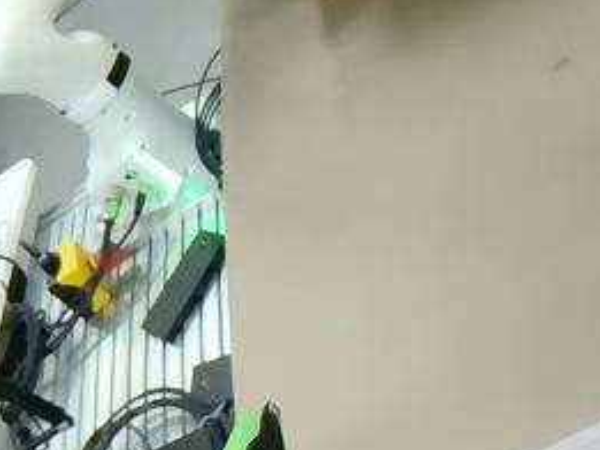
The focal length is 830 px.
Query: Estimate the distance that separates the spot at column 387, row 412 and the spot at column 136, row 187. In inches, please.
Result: 26.1 inches
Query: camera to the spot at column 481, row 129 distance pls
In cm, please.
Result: 67.9 centimetres
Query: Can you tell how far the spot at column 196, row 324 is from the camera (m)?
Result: 1.006 metres
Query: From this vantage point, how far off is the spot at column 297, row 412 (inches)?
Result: 24.7 inches
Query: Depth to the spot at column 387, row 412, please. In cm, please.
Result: 57.5 centimetres
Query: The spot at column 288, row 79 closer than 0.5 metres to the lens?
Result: no
